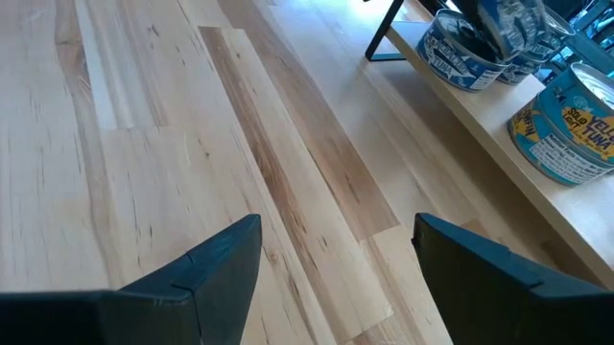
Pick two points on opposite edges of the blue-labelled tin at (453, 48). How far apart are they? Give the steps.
True size ≈ 7.8 cm
Edge pixels: (431, 24), (486, 85)
Apparent size = sqrt((486 - 431)^2 + (85 - 24)^2) = 82 px
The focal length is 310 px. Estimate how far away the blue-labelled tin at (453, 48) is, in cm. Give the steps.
Distance = focal length * true size / apparent size = 310 * 7.8 / 82 = 29.5 cm
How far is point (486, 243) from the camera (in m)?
0.080
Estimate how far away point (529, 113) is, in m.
0.266
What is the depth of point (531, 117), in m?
0.262
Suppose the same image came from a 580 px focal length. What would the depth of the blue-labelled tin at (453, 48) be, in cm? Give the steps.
Distance = focal length * true size / apparent size = 580 * 7.8 / 82 = 55.2 cm
